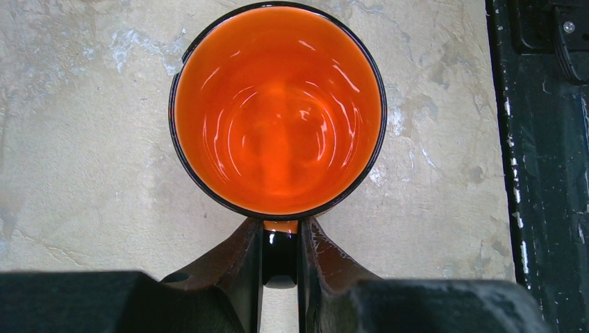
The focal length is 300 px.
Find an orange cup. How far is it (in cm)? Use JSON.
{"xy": [278, 100], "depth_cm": 15.4}
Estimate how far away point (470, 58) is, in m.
0.24
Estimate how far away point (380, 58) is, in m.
0.23
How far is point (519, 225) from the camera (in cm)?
22.3
